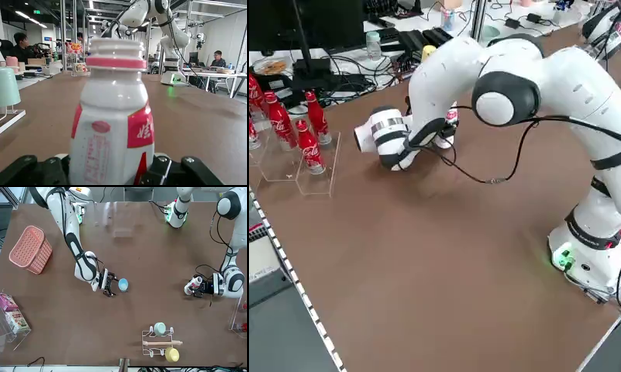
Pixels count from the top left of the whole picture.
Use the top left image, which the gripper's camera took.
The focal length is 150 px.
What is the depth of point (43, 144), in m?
0.333
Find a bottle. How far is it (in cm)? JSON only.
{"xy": [112, 127], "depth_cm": 8.3}
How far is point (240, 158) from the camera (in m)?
0.322
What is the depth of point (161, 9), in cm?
86.2
